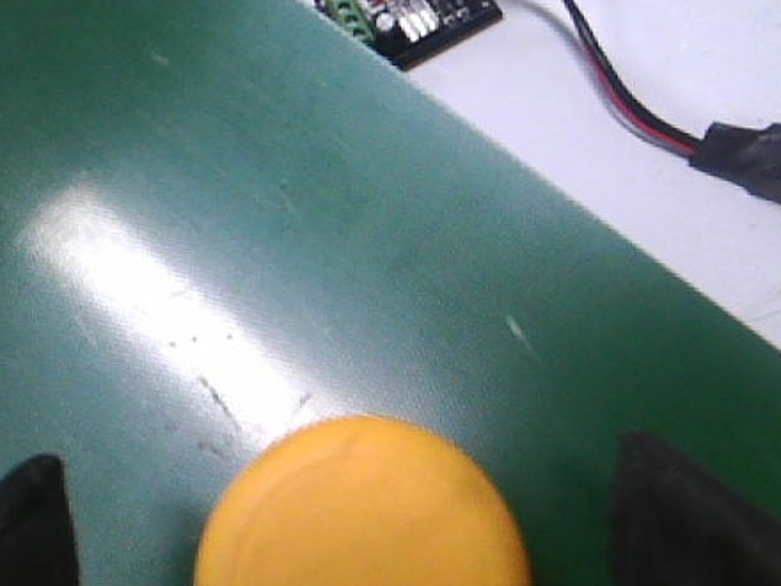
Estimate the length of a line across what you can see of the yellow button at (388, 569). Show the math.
Physical span ≈ 4.9 cm
Edges: (197, 569), (528, 569)
Span in the image = 528 − 197 = 331 px
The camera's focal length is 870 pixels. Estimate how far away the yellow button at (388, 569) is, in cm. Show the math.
Distance = focal length × physical span / span in the image = 870 × 4.9 / 331 = 12.9 cm
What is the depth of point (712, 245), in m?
0.25
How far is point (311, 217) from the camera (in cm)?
18.5
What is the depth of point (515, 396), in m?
0.17
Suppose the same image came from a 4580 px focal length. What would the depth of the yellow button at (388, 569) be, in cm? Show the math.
Distance = focal length × physical span / span in the image = 4580 × 4.9 / 331 = 67.8 cm
